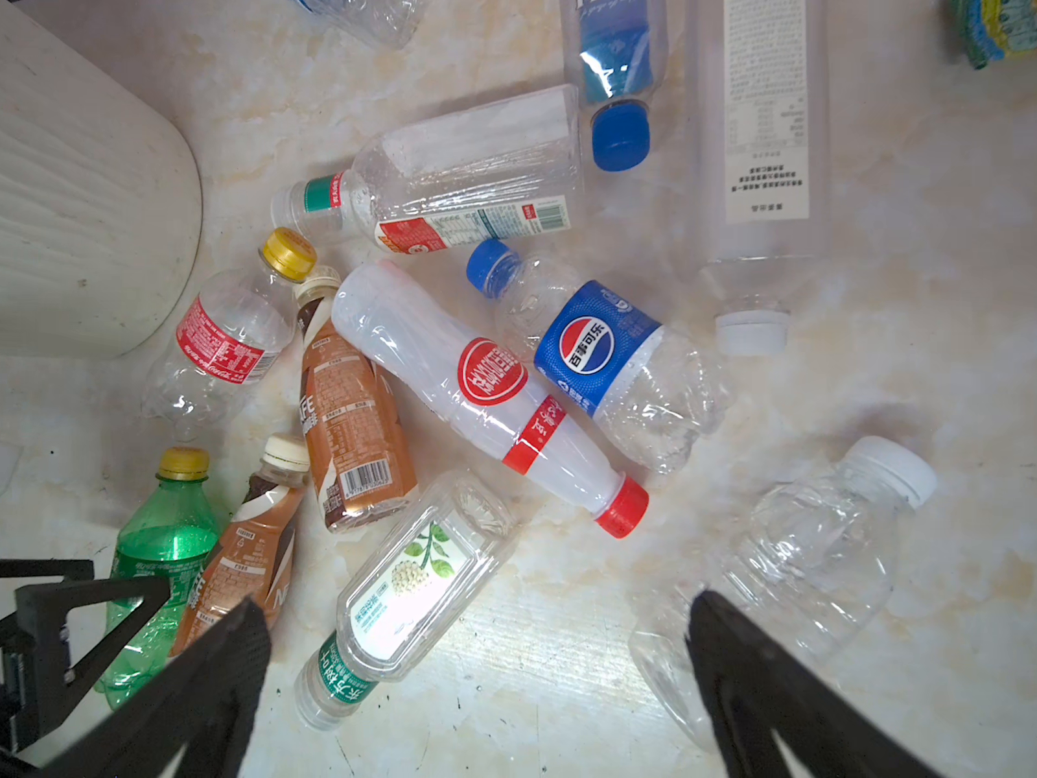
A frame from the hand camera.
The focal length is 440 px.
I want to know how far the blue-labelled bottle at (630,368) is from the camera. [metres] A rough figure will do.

The depth is 0.21 m.

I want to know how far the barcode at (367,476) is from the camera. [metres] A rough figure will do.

The depth is 0.24 m.

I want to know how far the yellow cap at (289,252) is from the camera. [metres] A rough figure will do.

The depth is 0.28 m.

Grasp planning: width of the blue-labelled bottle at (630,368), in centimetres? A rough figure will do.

Approximately 5 cm.

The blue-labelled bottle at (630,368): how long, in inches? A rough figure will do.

Around 6 in, longest side.

